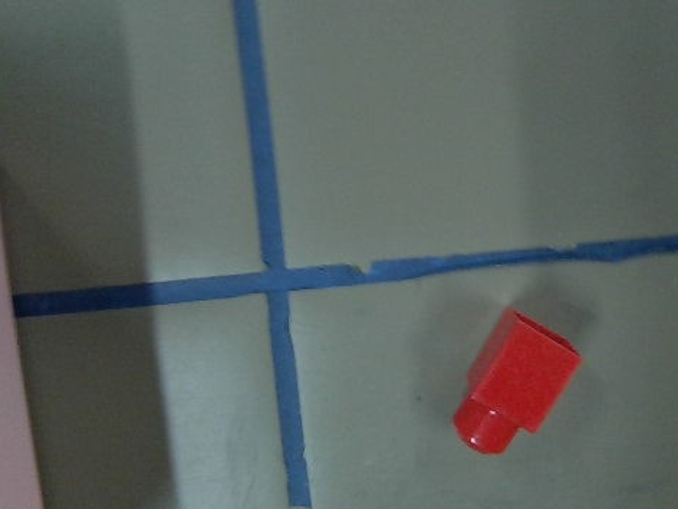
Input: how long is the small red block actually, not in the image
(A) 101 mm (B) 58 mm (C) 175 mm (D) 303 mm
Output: B
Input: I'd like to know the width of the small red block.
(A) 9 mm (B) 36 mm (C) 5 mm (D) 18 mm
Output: B
